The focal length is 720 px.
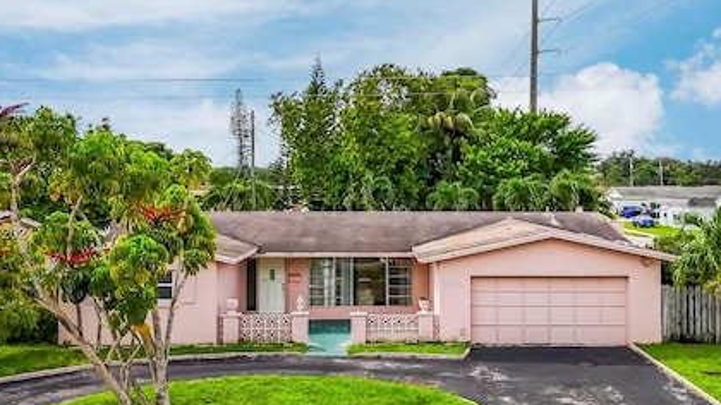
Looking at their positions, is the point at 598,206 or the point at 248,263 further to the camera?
the point at 598,206

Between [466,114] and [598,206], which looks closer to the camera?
[598,206]

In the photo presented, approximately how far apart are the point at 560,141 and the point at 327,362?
31.2m

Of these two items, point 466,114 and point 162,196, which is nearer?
point 162,196

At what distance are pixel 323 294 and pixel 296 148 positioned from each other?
24167 millimetres

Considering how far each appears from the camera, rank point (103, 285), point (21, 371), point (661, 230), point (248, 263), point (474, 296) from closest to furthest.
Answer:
point (103, 285)
point (21, 371)
point (474, 296)
point (248, 263)
point (661, 230)

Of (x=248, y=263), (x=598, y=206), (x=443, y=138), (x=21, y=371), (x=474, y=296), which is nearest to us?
(x=21, y=371)

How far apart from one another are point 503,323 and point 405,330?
2747 mm

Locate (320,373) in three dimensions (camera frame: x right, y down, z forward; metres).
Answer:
(-0.94, 4.00, 16.72)

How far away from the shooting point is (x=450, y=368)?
56.5 ft

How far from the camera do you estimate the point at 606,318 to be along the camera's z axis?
19.9m

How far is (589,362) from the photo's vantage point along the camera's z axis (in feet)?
58.2

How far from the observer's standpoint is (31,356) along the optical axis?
1865 centimetres

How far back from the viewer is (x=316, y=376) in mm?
16248

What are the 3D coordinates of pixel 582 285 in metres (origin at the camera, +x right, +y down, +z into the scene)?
(6.19, 2.32, 19.98)

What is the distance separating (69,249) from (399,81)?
41.5m

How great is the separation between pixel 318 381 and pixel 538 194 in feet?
85.1

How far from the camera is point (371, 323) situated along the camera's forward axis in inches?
793

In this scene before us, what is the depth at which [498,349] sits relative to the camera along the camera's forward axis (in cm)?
1943

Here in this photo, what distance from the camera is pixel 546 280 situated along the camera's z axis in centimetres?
2002

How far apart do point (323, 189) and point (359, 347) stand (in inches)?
1073

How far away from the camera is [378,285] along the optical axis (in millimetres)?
23663

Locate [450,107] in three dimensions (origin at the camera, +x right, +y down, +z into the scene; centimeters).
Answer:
(604, -637, 4865)
